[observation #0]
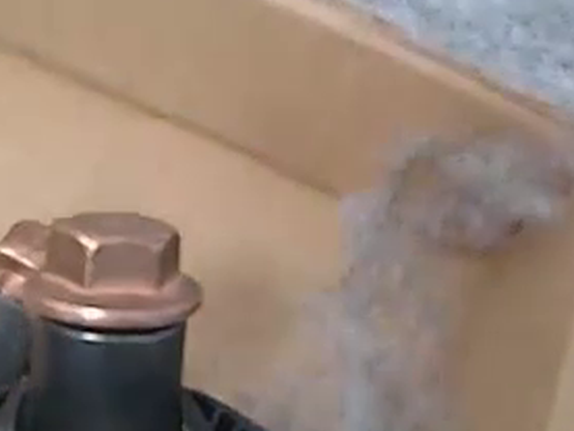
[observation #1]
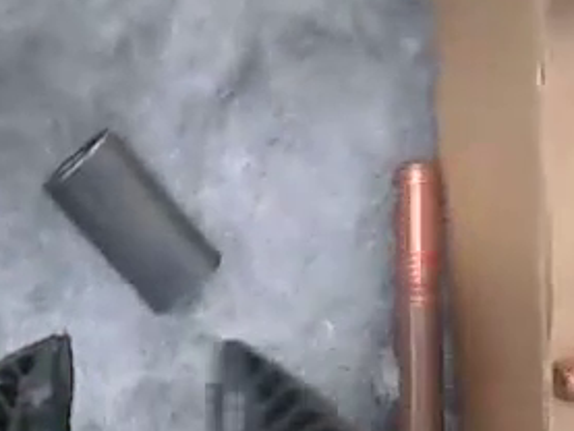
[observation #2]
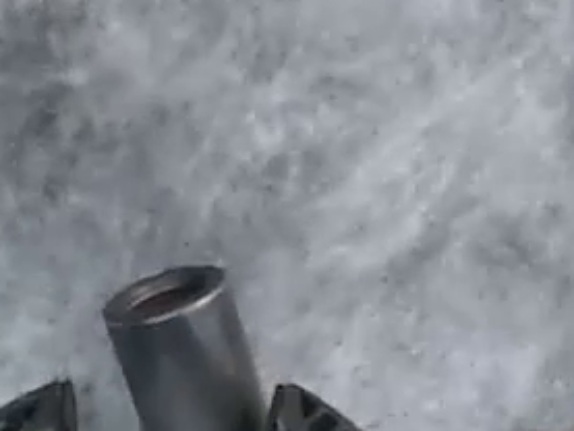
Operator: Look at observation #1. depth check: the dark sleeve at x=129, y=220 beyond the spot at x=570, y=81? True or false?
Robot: False.
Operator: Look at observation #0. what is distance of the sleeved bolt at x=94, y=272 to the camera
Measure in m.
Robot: 0.100
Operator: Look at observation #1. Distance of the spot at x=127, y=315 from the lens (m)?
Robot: 0.189
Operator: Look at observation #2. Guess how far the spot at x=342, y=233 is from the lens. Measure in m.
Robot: 0.149
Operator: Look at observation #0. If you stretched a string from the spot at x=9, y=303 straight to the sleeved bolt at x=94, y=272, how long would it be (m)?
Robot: 0.048
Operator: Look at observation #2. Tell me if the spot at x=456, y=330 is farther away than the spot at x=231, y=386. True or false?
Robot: True.
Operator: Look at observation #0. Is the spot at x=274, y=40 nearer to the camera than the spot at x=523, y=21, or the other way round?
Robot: spot at x=274, y=40
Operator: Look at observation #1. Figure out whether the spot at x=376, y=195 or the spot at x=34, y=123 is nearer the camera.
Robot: spot at x=34, y=123
